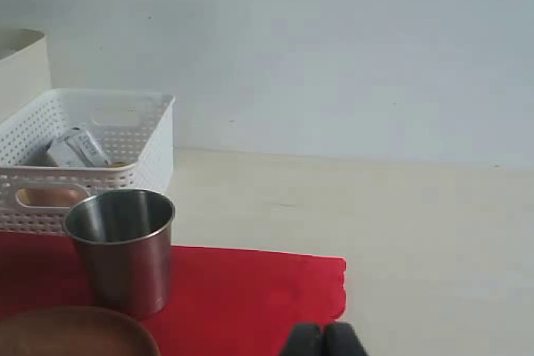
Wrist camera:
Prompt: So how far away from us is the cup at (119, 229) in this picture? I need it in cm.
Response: roughly 41.3cm

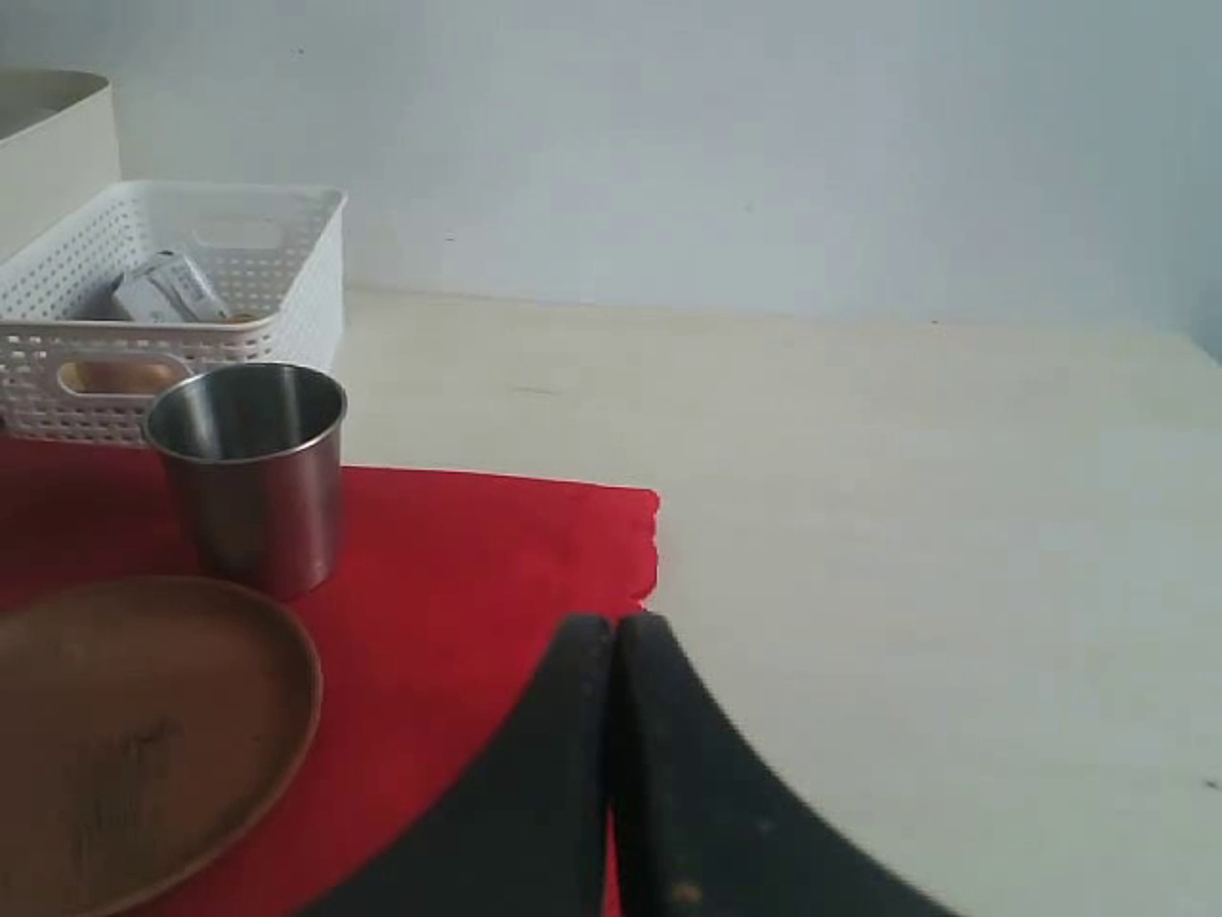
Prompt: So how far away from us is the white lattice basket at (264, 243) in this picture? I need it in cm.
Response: roughly 62.3cm

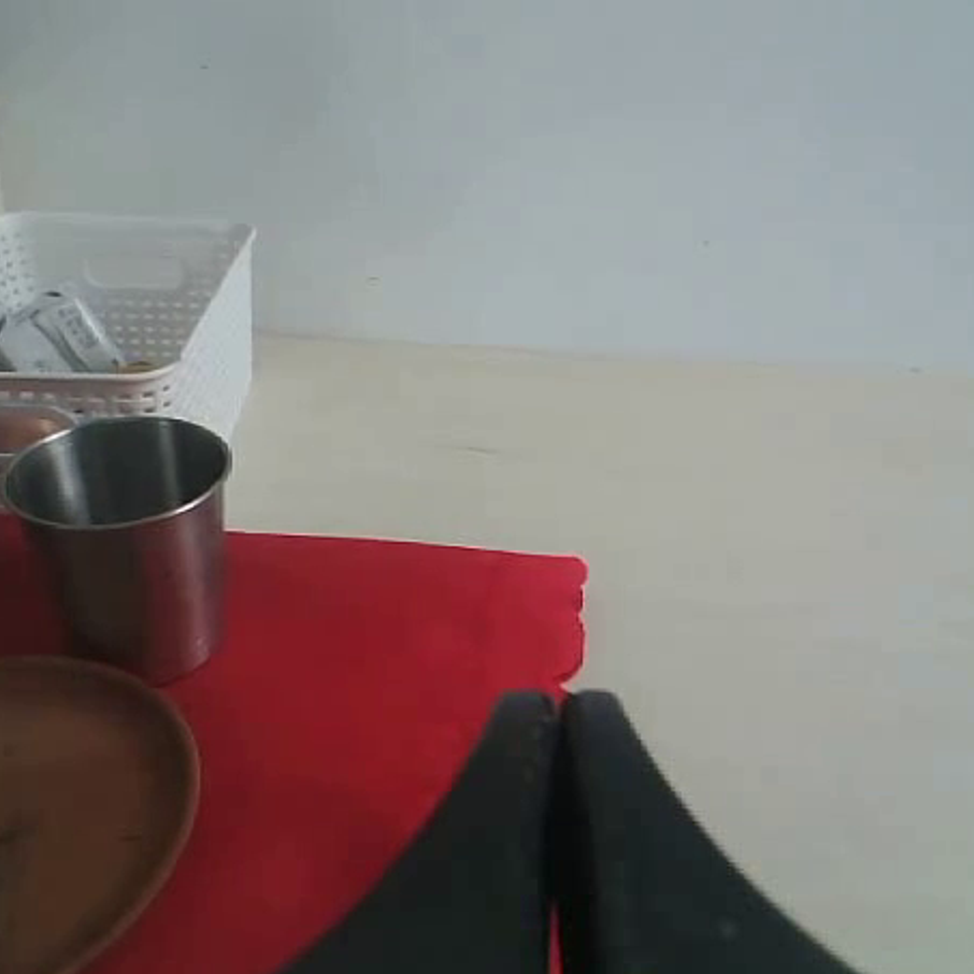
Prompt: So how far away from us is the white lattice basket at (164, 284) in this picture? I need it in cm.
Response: roughly 62.5cm

